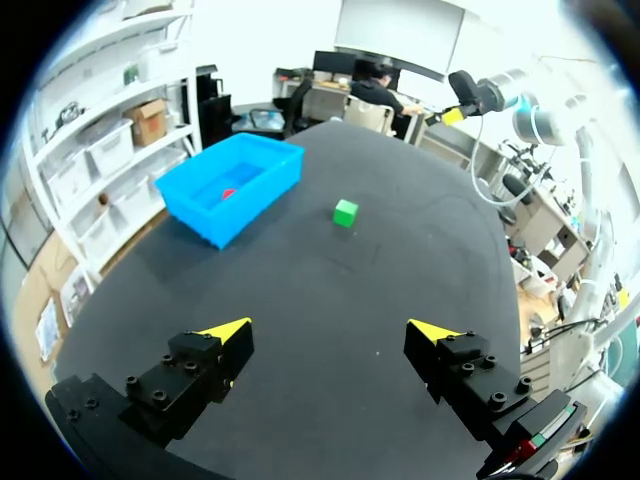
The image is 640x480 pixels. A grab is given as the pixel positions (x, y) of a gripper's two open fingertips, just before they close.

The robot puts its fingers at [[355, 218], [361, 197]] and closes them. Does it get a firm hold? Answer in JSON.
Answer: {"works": false, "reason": "finger_hits_object"}

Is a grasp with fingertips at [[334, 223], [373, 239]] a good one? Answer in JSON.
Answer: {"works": false, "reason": "finger_hits_object"}

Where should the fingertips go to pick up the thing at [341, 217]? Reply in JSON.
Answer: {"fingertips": [[330, 211], [359, 222]]}

